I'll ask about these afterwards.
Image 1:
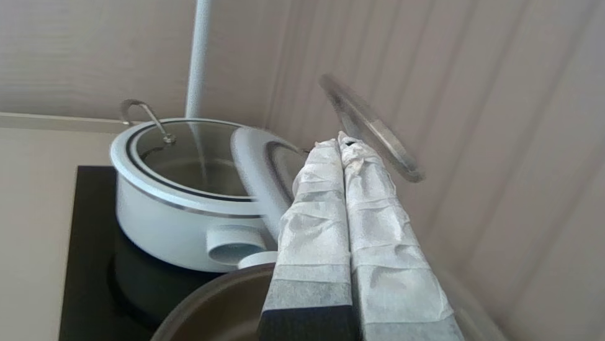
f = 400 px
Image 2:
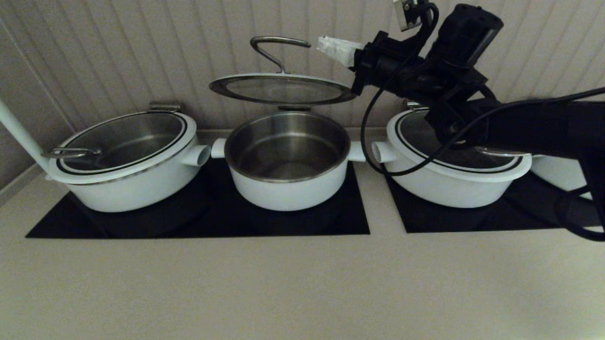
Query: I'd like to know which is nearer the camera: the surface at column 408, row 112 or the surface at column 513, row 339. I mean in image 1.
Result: the surface at column 513, row 339
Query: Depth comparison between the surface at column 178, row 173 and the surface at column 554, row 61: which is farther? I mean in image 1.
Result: the surface at column 178, row 173
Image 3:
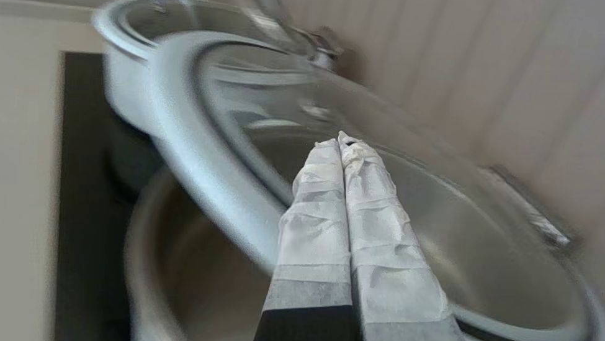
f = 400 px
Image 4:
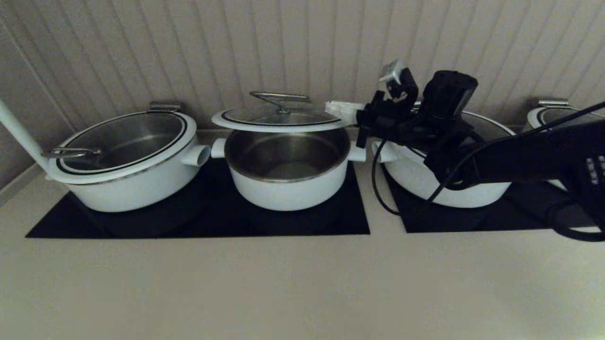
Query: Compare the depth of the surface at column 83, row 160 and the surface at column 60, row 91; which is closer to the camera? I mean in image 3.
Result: the surface at column 83, row 160
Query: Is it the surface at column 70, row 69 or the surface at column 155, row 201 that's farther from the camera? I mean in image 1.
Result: the surface at column 70, row 69
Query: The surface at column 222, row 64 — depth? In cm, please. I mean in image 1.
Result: 98.2 centimeters
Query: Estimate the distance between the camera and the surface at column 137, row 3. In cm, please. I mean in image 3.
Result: 60.4 centimeters
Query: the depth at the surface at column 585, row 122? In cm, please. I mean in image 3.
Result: 36.7 centimeters
